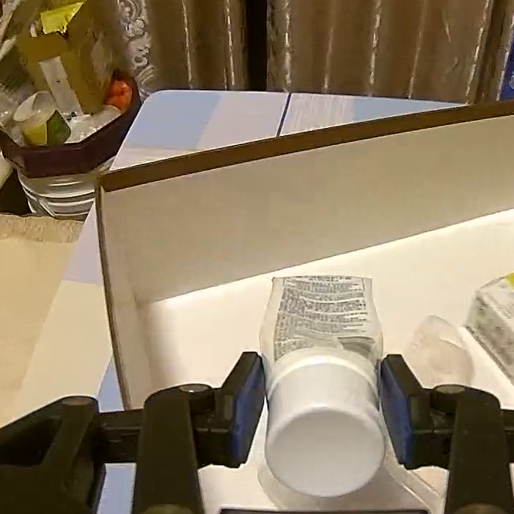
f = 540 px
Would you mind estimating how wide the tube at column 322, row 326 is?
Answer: ~0.028 m.
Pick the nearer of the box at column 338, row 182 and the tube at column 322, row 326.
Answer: The tube.
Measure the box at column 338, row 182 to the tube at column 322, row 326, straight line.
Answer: ~0.206 m.
